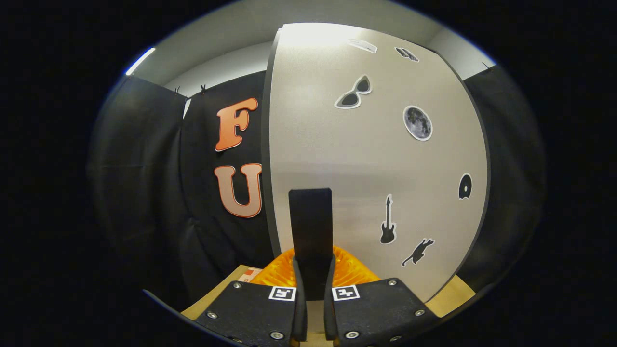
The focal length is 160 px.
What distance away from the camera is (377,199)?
0.14 meters

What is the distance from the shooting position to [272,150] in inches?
5.76

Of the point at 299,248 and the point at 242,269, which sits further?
the point at 242,269

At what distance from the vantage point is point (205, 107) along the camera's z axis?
711mm

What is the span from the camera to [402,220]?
140 millimetres

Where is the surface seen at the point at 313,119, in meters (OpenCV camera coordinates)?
(0.000, -0.065, 0.140)

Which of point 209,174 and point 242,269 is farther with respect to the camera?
point 209,174

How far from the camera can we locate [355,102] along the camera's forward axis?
0.439 feet

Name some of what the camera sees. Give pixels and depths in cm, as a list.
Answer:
- black upright handle (311,217): 11.2 cm
- shoe cabinet door (376,164): 13.8 cm

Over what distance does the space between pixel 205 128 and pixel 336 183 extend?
3.022 ft

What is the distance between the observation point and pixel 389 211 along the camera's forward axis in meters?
0.14

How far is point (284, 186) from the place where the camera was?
147 millimetres

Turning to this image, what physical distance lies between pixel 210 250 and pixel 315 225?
3.131 feet

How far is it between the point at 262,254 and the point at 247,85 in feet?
3.39

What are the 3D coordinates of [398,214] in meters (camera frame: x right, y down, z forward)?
(0.086, 0.040, 0.140)

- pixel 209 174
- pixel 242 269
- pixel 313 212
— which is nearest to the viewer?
pixel 313 212

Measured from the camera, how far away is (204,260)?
25.88 inches

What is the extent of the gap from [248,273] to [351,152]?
2.151 feet
